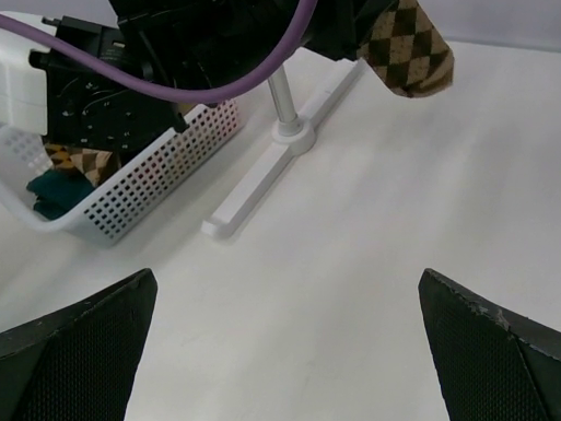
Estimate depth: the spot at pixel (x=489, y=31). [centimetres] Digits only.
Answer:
64.1
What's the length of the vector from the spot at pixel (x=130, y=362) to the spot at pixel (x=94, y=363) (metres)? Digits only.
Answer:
0.024
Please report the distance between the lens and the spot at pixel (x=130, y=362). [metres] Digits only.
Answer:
0.128
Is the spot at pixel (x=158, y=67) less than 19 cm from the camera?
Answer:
No
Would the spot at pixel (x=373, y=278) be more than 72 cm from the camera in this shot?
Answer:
No
